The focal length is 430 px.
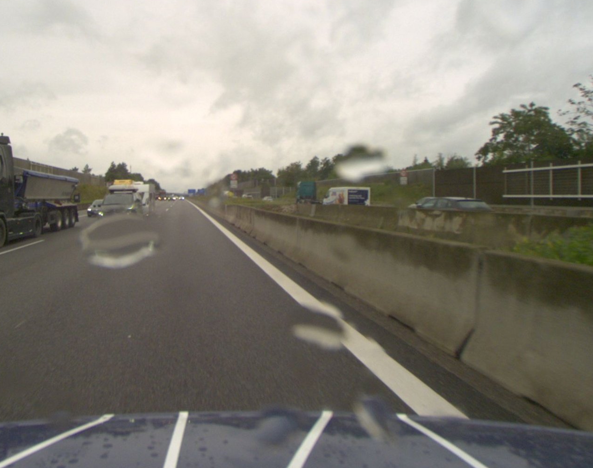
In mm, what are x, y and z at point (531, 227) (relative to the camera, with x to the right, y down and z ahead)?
(5092, -209, 11654)

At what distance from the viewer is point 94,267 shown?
9361 millimetres

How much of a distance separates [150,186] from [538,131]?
1568 inches

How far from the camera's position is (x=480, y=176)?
41475 millimetres

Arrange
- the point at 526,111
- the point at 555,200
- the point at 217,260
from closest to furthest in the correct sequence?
the point at 217,260, the point at 555,200, the point at 526,111

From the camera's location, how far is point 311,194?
206 ft

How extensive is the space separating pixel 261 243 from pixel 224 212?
13.9 metres

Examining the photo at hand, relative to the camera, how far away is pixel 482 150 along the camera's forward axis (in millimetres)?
53267

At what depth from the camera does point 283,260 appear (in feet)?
35.0

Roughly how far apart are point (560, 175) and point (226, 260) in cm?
3025

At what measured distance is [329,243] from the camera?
7.99 metres

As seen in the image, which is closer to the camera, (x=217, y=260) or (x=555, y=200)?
(x=217, y=260)

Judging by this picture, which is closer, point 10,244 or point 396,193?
point 10,244

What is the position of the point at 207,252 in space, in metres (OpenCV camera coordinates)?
(-2.68, 0.54, 12.21)

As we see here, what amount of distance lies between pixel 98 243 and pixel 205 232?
505 centimetres

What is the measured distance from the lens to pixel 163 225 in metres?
22.0

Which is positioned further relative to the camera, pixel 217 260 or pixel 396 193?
pixel 396 193

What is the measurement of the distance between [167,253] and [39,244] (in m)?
6.11

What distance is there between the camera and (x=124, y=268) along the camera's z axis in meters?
9.31

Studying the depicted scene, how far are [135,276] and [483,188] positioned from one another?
37.8 metres

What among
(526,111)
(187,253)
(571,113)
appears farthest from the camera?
(526,111)

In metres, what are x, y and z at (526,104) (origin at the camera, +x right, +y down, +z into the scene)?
(24.16, -14.69, 54.84)

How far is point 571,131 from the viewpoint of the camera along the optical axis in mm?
51713
